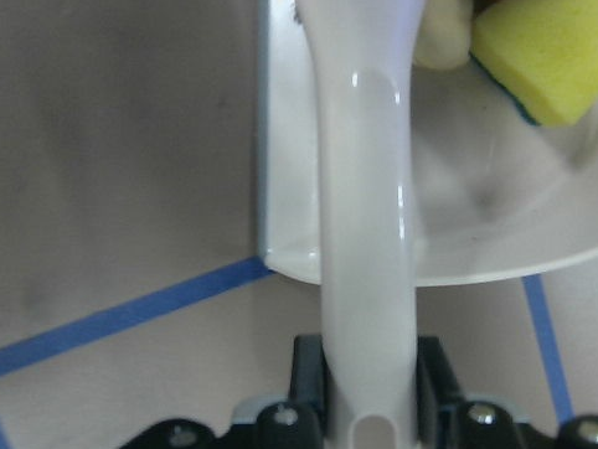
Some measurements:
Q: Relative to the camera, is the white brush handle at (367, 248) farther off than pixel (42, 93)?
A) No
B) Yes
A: A)
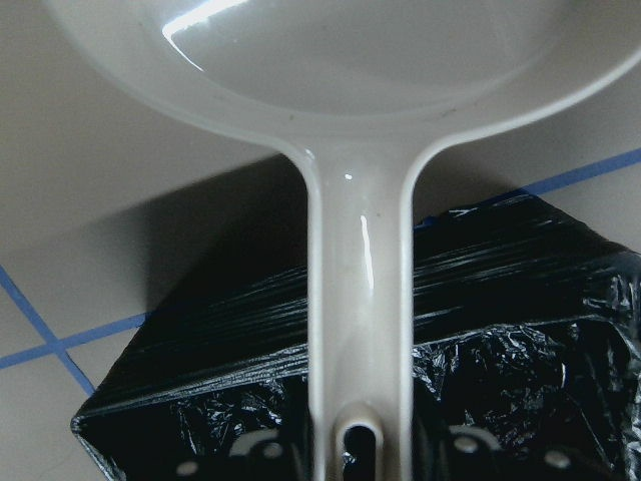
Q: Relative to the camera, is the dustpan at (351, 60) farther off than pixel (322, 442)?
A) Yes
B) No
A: A)
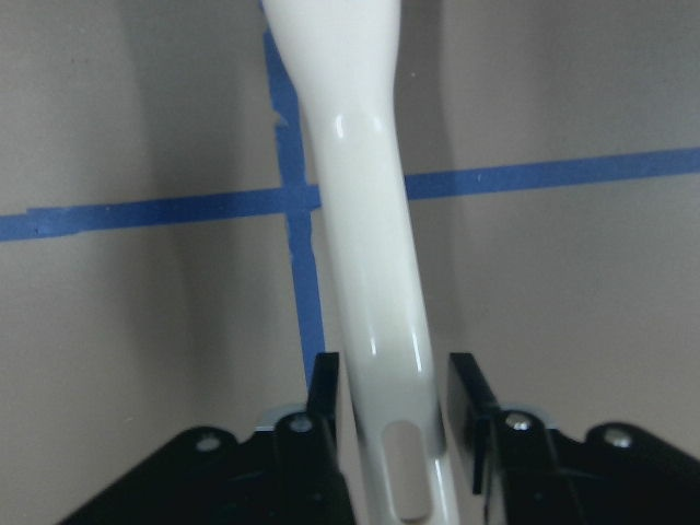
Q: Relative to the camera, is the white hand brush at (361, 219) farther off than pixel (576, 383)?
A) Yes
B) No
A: B)
